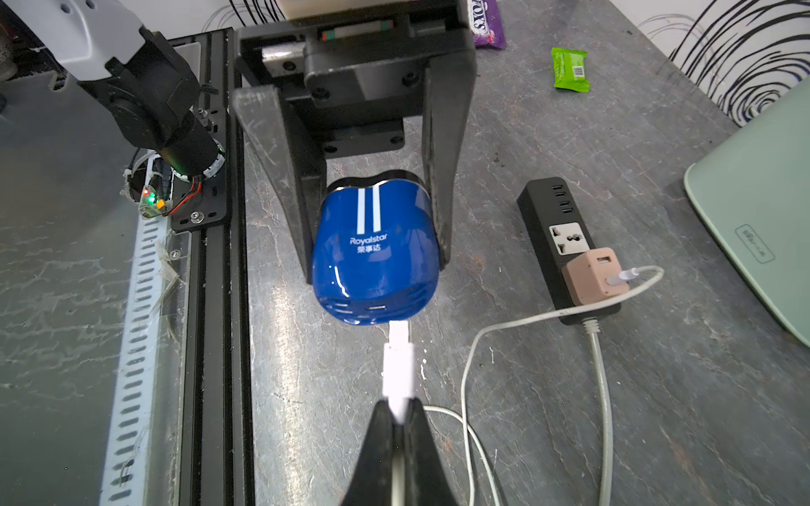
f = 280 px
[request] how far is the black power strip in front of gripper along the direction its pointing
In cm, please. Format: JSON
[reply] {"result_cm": 22.4}
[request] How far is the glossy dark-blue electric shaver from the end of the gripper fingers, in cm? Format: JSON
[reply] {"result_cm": 5.6}
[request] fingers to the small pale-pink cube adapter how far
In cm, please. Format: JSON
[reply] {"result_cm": 23.4}
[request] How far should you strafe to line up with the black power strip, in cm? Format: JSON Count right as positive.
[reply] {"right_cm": 17.5}
